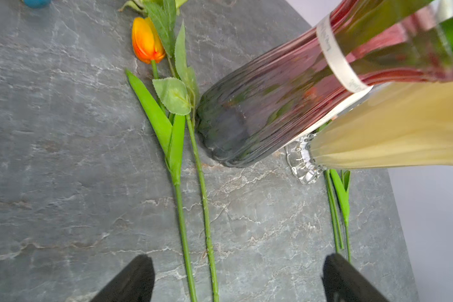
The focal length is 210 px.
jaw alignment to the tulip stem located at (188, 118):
left: 0.052 metres, up: 0.003 metres
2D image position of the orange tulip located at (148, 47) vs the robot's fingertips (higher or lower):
higher
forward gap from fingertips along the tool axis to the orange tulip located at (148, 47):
0.177 metres
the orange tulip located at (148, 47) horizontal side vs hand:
left
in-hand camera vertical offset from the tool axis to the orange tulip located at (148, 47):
up: 0.071 metres
